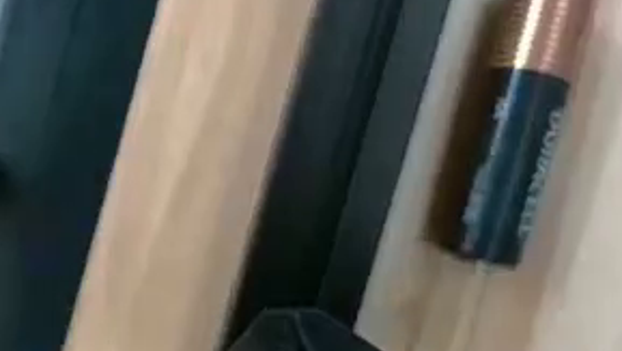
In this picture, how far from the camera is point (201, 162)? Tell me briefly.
Estimated at 0.112 metres.
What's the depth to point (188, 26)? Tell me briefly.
About 0.116 metres.
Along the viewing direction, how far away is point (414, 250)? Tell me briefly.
Roughly 0.127 metres from the viewpoint.
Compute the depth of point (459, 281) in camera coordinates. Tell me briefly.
It's about 0.128 metres away.
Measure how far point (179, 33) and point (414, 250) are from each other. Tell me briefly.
Roughly 0.056 metres.
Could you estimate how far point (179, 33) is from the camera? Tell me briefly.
Depth: 0.116 metres.
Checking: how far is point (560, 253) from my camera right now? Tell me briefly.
0.129 metres.
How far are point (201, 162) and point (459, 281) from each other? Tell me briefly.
I get 0.052 metres.
